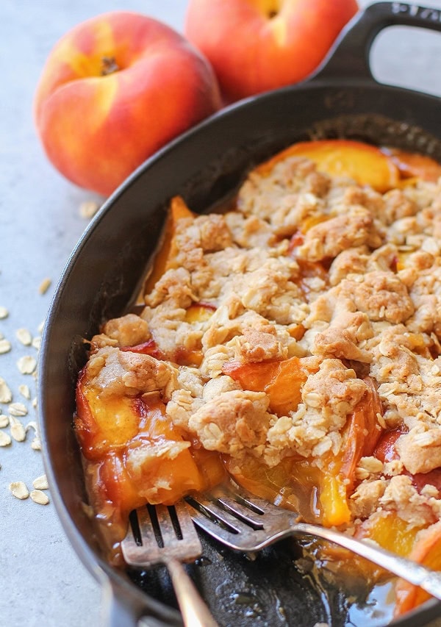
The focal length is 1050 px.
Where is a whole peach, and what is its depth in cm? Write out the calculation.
Position in the image: (118, 96)
Edges: (48, 153), (187, 42)
Size in pixels = √((187 − 48)² + (153 − 42)²) = 178 px
True size ≈ 7.1 cm
Distance from the camera = focal length × true size / size in pixels = 1050 × 7.1 / 178 = 41.9 cm
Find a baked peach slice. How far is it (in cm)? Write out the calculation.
Position in the image: (345, 162)
Edges: (262, 165), (398, 170)
Size in pixels = √((398 − 262)² + (170 − 165)²) = 136 px
True size ≈ 5.6 cm
Distance from the camera = focal length × true size / size in pixels = 1050 × 5.6 / 136 = 43.2 cm
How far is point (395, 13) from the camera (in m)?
0.427
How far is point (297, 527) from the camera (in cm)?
33.1
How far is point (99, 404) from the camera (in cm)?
34.6
